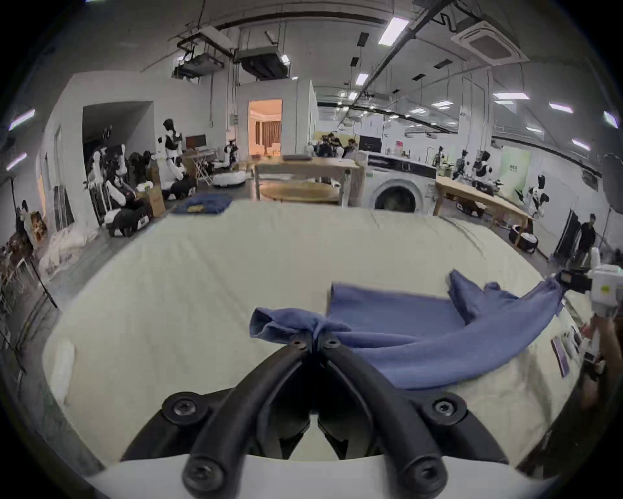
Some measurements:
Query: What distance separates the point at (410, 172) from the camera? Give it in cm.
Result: Around 114.8cm.
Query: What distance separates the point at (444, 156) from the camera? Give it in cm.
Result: Around 479.9cm.
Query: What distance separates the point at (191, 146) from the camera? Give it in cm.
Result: Around 362.1cm.
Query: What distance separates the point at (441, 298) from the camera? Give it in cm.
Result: Around 38.3cm.
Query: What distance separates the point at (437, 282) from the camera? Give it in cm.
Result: Around 43.6cm.
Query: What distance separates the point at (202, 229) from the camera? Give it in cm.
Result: Around 60.0cm.
